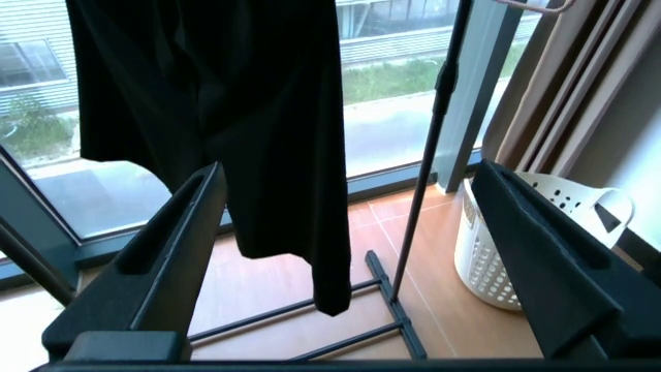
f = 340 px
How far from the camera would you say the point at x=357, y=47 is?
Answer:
Looks like 108.8cm.
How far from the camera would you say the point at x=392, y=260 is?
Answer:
Looks like 133.9cm.
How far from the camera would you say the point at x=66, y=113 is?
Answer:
Looks like 99.2cm.
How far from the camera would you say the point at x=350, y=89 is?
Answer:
Looks like 118.7cm.
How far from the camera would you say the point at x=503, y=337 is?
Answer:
Looks like 112.7cm.
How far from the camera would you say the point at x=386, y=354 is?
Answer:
Looks like 108.5cm.
